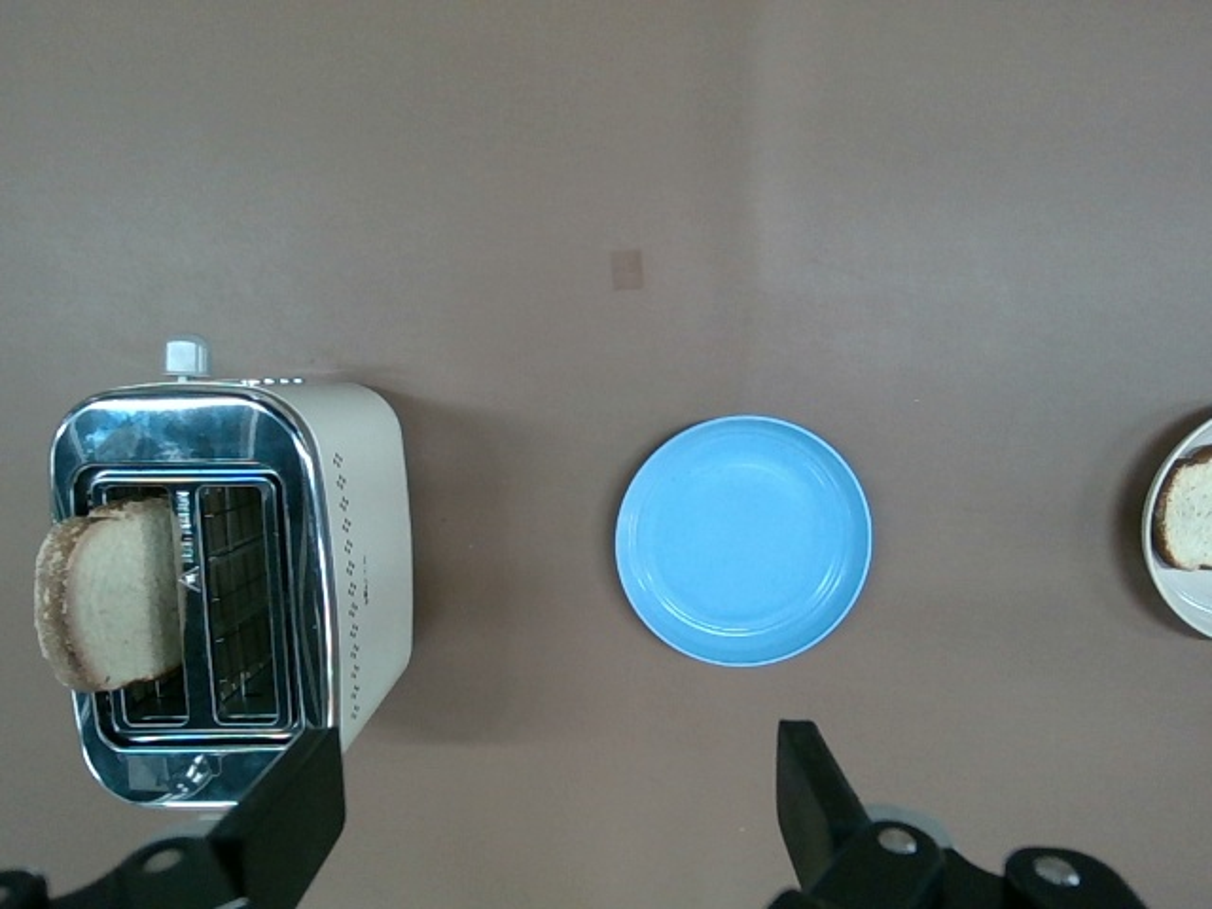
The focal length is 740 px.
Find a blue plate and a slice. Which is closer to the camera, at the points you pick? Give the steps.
Blue plate: pixel (743, 534), depth ≈ 58.1 cm
Slice: pixel (106, 605), depth ≈ 38.3 cm
Depths: 38.3 < 58.1
Closer to the camera: slice
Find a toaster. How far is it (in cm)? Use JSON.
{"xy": [279, 474], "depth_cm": 39.9}
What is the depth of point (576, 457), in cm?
57.9
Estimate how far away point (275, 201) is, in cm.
55.4
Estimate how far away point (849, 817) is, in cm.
11.5
